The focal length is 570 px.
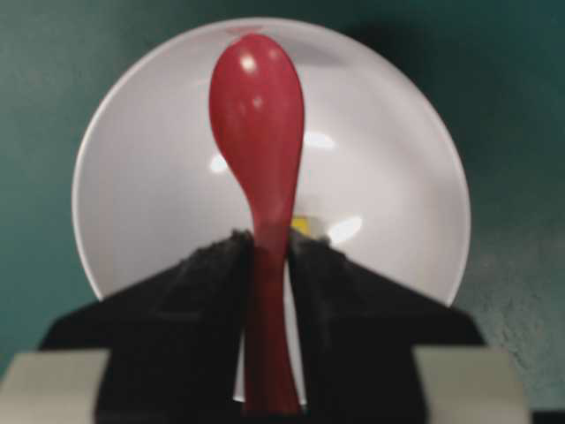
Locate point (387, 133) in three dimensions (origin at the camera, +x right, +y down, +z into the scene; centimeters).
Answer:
(4.5, -3.6, 23.7)

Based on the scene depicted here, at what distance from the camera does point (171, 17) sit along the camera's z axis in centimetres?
26.4

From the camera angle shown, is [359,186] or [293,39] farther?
[359,186]

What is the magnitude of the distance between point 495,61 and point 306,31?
0.354ft

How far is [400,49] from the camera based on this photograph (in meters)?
0.258

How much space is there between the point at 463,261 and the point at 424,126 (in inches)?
2.06

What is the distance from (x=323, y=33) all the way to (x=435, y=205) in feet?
0.270

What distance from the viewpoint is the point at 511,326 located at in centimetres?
29.5

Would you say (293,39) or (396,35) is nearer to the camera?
(293,39)

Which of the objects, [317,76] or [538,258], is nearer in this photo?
[317,76]

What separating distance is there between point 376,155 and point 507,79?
0.069 meters

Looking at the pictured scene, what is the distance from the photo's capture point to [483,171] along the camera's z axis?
272mm

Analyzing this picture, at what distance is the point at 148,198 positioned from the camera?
260mm

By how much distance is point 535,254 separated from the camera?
0.926 feet

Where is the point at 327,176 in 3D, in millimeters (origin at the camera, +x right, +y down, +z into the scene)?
(23, -21, 269)

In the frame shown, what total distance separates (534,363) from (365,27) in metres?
0.192

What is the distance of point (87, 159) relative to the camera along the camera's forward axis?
222mm

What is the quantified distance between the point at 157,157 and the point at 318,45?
93 mm

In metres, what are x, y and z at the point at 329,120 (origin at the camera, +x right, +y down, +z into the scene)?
(0.023, -0.045, 0.255)

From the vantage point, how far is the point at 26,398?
0.222ft

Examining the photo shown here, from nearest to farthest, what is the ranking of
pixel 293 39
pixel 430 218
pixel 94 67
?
pixel 293 39, pixel 430 218, pixel 94 67

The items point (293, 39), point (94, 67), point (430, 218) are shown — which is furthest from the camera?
point (94, 67)

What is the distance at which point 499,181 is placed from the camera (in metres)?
0.273
